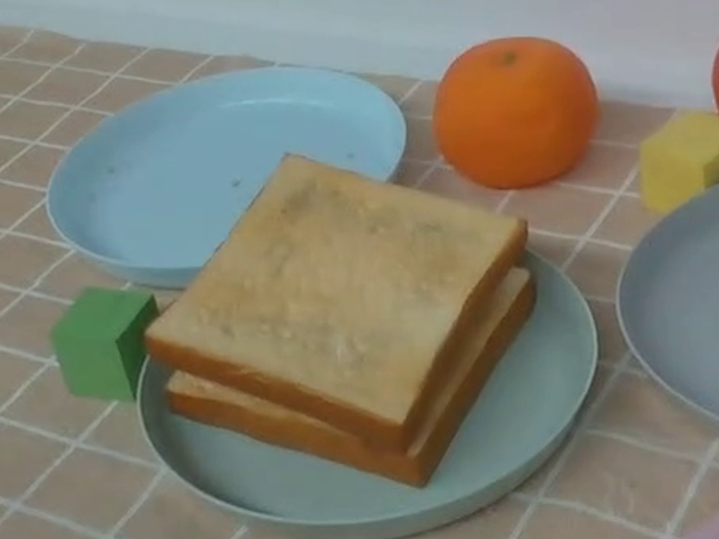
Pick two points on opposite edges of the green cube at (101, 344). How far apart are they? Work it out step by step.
Physical size ≈ 4.8 cm
Opposite edges: (96, 398), (107, 288)
Size in the image = sqrt((107 - 96)^2 + (398 - 288)^2) = 111 px
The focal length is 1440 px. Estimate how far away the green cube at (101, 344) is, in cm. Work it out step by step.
Distance = focal length * physical size / size in the image = 1440 * 4.8 / 111 = 62.3 cm
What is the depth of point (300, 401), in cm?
55.0
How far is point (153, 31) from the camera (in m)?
0.910
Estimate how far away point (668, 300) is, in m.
0.596
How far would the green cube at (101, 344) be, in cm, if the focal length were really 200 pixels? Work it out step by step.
Distance = focal length * physical size / size in the image = 200 * 4.8 / 111 = 8.6 cm
